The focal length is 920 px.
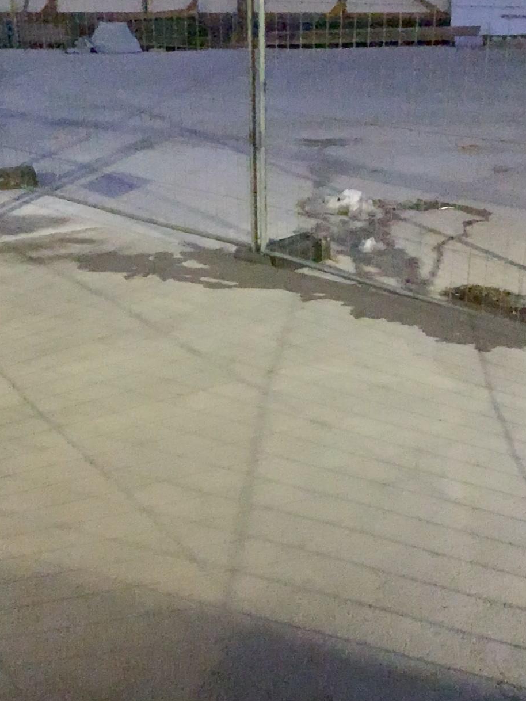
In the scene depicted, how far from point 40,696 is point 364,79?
12.3 ft

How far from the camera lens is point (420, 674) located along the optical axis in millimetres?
2089

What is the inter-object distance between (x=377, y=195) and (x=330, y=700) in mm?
3451

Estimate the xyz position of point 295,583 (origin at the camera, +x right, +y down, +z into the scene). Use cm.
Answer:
(9, 64, 247)

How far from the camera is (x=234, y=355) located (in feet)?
13.9

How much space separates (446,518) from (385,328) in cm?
189

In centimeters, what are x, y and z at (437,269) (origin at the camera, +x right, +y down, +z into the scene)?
(93, -43, 487)

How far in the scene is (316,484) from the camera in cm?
301

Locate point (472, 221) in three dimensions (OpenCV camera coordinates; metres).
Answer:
(1.06, -0.65, 4.66)

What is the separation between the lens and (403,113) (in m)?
4.75

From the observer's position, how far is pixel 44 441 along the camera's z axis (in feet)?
11.2

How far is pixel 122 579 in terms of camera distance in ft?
8.24

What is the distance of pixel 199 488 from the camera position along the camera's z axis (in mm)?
3016

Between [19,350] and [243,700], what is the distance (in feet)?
9.00

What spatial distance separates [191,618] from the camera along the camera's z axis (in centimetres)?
233

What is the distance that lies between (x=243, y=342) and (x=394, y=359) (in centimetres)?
74

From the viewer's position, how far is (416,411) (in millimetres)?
3567
